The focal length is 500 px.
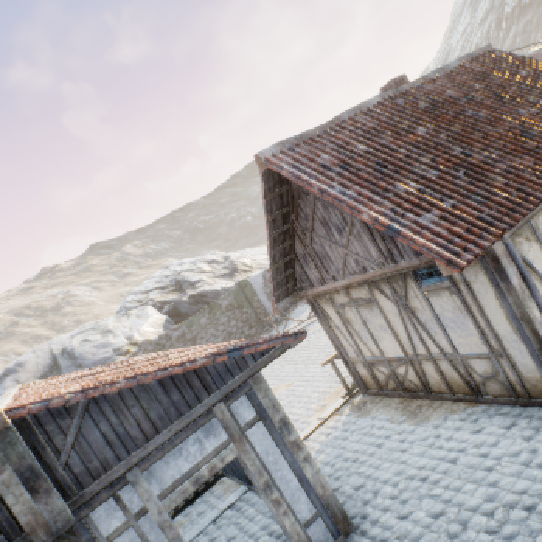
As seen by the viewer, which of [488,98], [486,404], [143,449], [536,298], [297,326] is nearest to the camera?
[143,449]

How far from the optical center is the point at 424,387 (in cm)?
1020

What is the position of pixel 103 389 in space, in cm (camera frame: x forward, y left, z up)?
(652, 211, -150)

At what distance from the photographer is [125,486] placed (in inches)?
260

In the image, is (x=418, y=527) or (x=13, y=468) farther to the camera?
(x=418, y=527)

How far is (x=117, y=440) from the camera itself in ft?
21.7

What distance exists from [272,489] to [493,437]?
369 cm

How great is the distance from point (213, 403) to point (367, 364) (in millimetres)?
5379

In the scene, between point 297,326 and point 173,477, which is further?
point 297,326

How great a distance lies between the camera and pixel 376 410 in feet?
36.9

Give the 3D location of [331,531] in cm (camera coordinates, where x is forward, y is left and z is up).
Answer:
(762, -95, -399)

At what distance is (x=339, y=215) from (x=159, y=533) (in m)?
5.83

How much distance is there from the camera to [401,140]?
9.23 m

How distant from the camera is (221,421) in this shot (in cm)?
720

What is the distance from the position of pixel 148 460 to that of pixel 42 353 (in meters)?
26.2

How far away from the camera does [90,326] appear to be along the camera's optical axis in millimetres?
31480

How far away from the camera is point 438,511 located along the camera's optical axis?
7.11m

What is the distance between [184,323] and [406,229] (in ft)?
69.2

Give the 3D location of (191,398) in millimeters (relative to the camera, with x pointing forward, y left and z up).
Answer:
(7098, 1086, -1780)

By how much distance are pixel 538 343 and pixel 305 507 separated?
4.32m

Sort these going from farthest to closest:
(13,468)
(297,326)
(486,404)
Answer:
(297,326) > (486,404) > (13,468)

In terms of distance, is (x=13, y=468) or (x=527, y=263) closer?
(x=13, y=468)

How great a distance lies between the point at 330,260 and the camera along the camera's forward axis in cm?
1020
